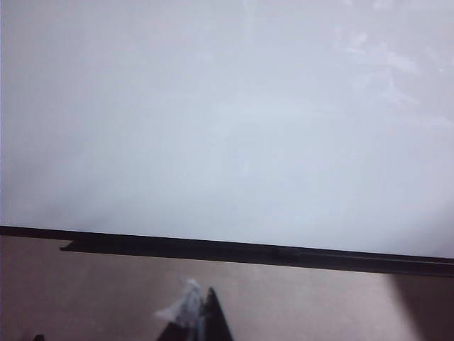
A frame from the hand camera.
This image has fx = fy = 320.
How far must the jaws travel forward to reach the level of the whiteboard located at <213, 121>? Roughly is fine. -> 31 cm
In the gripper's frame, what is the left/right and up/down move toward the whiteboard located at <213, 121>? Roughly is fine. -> left: 2 cm / down: 6 cm
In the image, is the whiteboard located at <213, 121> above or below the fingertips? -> above
